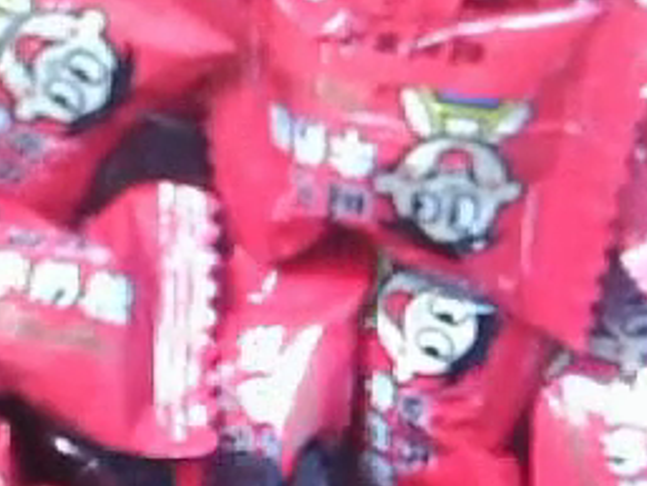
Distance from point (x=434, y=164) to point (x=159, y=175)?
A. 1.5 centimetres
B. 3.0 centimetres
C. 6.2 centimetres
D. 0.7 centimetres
B.
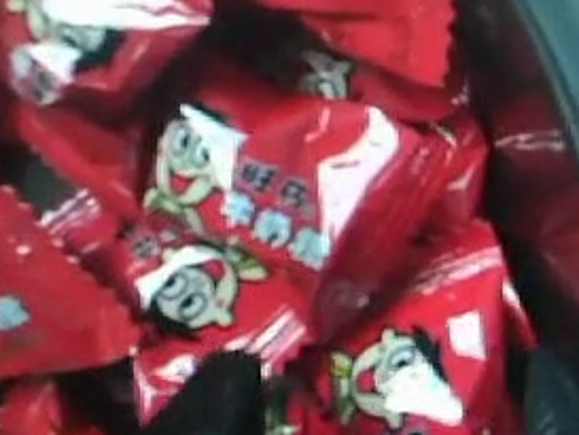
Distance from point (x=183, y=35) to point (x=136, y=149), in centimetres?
1.9 centimetres.
